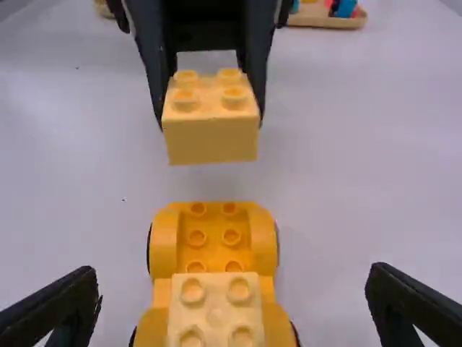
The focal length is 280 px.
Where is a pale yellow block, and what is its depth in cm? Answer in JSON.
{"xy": [215, 308], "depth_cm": 9.9}
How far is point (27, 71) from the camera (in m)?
0.276
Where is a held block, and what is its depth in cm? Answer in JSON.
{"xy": [211, 138], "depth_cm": 9.8}
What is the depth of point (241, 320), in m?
0.096
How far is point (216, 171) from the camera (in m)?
0.197
